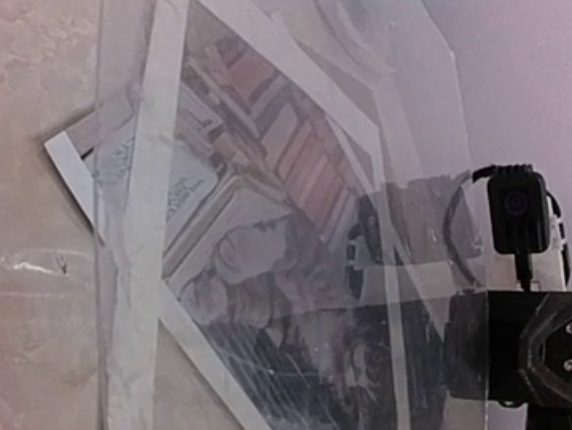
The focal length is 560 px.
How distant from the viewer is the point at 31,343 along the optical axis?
20.0 cm

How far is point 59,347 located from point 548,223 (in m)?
0.277

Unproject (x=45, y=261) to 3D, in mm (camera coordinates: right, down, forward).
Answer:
(-100, 18, 218)

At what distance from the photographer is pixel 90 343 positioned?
0.225 metres

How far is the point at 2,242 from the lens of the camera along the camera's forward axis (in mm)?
203

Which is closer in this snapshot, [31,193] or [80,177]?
[31,193]

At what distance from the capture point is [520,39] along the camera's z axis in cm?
71.1

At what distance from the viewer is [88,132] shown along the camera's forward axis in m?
0.256

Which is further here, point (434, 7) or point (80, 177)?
point (434, 7)

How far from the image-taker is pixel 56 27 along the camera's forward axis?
0.261 meters

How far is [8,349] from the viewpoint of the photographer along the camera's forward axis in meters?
0.191

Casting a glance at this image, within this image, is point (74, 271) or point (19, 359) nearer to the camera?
point (19, 359)

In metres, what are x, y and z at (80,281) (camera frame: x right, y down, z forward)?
(-0.089, 0.028, 0.231)

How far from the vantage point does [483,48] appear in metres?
0.739

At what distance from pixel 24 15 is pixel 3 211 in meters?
0.105

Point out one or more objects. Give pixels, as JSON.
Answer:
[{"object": "clear sheet", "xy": [276, 282]}]

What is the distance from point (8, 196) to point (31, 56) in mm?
75

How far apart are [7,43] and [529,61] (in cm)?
67.2
